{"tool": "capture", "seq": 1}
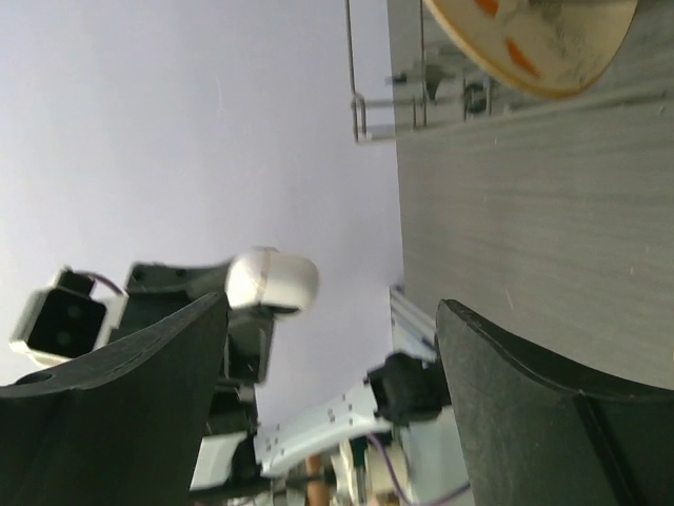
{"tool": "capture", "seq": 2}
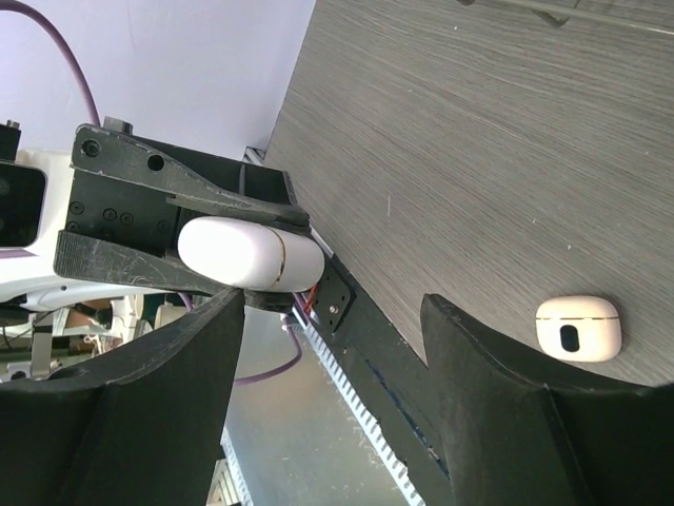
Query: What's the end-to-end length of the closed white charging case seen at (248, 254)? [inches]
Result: 2.2 inches
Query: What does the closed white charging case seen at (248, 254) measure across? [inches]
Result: 0.9 inches
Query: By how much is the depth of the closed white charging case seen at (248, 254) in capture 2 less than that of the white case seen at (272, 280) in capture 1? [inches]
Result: 2.4 inches
